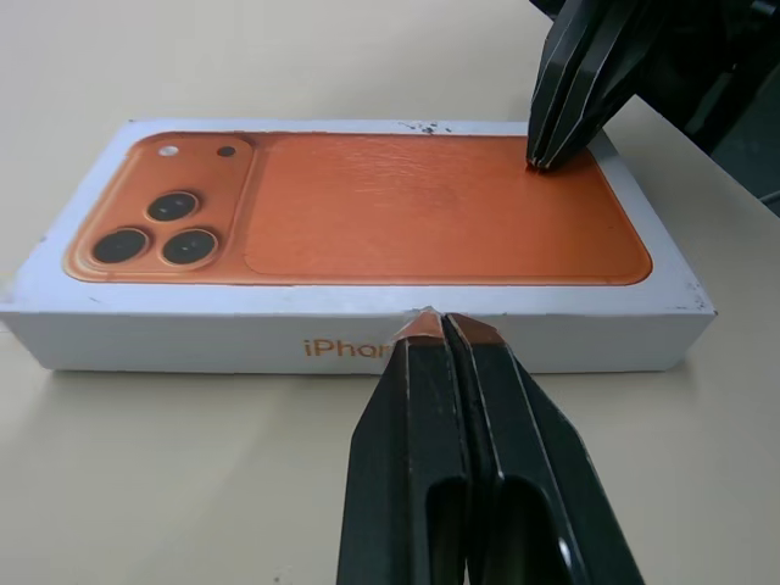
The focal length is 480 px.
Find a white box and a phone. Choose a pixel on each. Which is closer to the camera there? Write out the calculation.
White box: at (74, 323), depth ≈ 11.4 cm
Phone: at (217, 207), depth ≈ 13.6 cm
Depths: 11.4 < 13.6
Answer: white box
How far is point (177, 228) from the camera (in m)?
0.130
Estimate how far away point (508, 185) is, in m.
0.148
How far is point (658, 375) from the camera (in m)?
0.137
